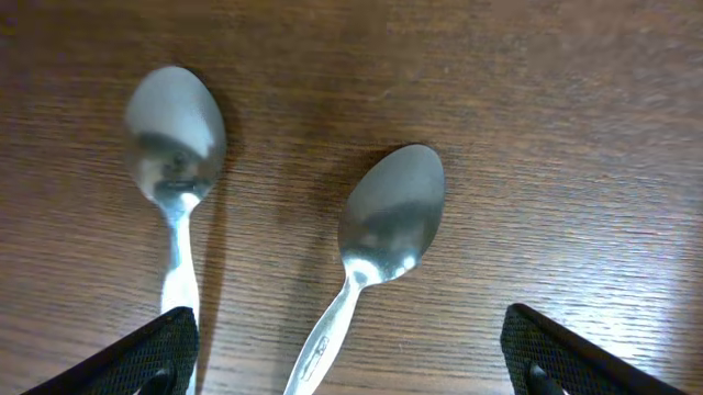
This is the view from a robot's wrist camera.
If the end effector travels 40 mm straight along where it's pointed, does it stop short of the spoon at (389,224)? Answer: No.
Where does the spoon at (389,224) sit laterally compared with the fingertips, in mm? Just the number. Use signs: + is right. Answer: +12
